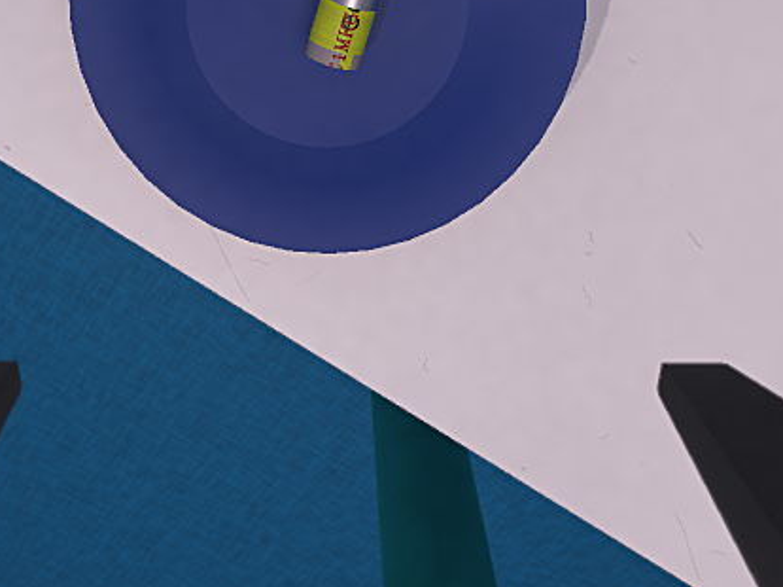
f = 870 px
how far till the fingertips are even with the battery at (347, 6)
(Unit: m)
about 0.296 m
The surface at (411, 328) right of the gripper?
yep
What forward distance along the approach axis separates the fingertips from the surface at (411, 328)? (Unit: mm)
about 326 mm
